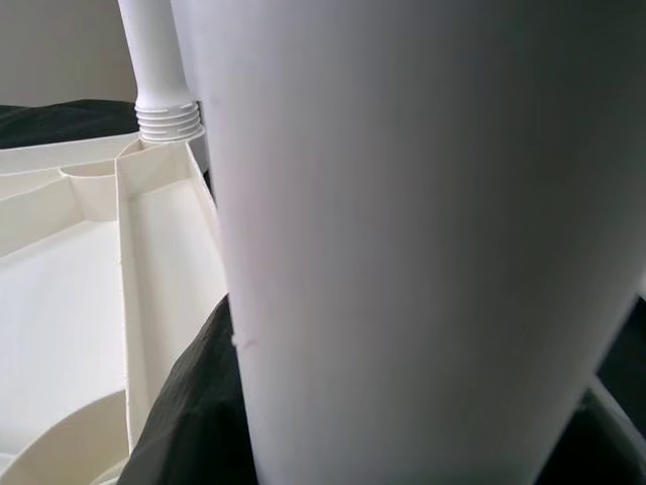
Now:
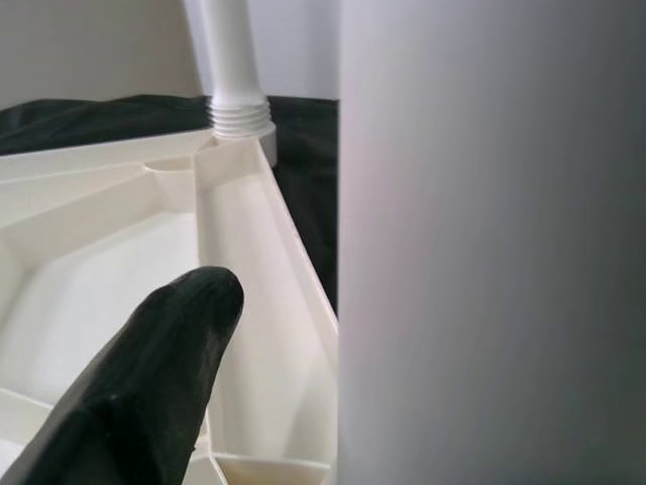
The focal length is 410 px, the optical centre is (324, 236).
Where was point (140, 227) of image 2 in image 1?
[61, 236]
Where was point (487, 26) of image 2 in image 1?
out of view
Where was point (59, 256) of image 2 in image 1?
out of view
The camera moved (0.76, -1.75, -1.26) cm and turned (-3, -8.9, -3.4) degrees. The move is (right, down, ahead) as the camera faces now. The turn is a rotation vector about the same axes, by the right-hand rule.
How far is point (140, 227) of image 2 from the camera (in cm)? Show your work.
Match in image 1: (61, 236)
Lens distortion: small
Corrected for the turn = (61, 236) rotated by (3, 8.9, 3.4) degrees = (144, 203)
Disparity in y = 203 − 227 = -24 px
Pixels from centre = 203 − 236 = -33 px
Depth = (focal length × move down − pixels from centre × move ahead) / disparity = (410 × (-1.75) − (-33) × (-1.26)) / (-24) = (-717.5 − 41.58) / (-24) = -759.08 / (-24) = 31.6 cm
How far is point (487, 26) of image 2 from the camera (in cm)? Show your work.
Match in image 1: out of view, so can't triangulate
Estimated depth ≈ 7.7 cm
